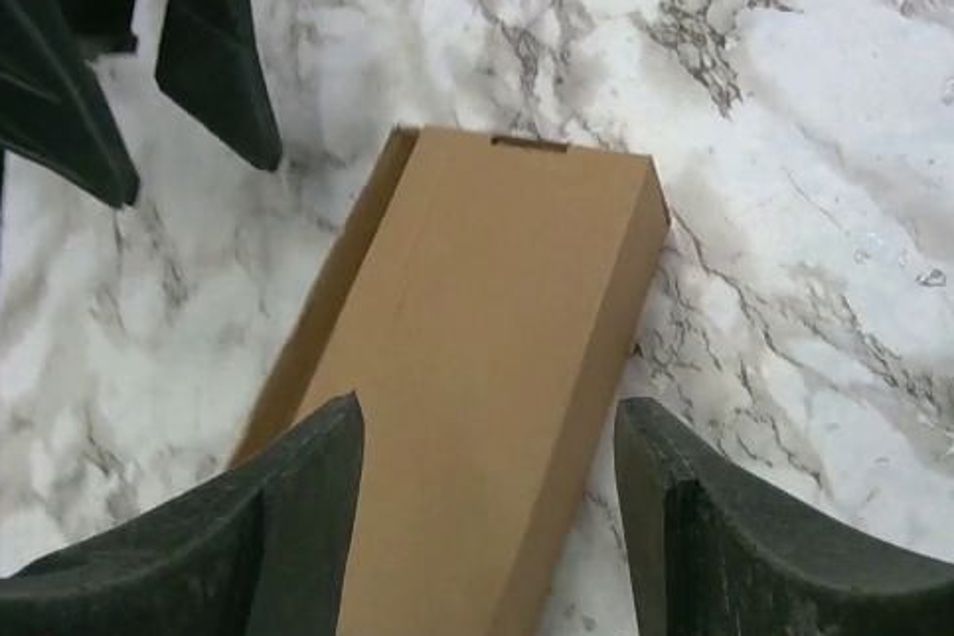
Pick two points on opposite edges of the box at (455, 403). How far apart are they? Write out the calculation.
Real size ≈ 11.5 cm
Edge pixels: (285, 348), (593, 449)
Apparent size = √((593 − 285)² + (449 − 348)²) = 324 px
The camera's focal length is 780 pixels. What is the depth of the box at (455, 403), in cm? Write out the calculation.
Distance from the camera = focal length × real size / apparent size = 780 × 11.5 / 324 = 27.7 cm
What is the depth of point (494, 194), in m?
0.272
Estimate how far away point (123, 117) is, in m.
0.430
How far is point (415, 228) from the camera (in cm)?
27.8
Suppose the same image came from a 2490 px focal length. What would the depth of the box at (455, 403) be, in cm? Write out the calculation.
Distance from the camera = focal length × real size / apparent size = 2490 × 11.5 / 324 = 88.4 cm
